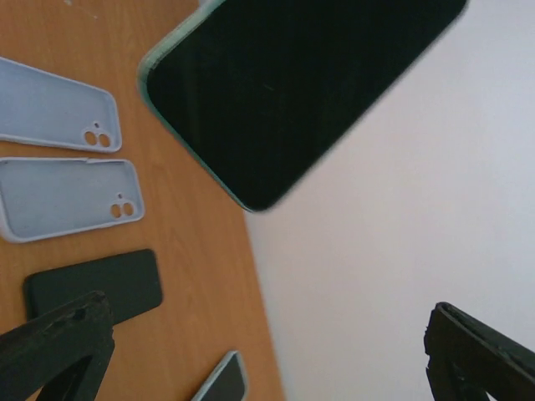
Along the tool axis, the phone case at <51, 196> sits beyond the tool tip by 205 mm.
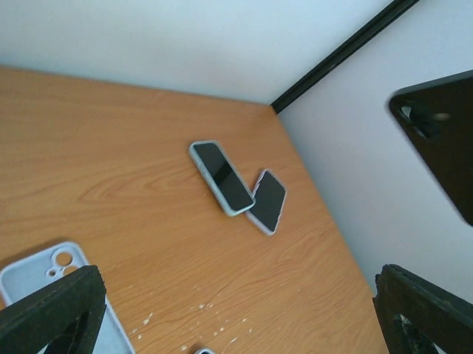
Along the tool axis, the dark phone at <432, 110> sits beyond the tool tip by 99 mm.
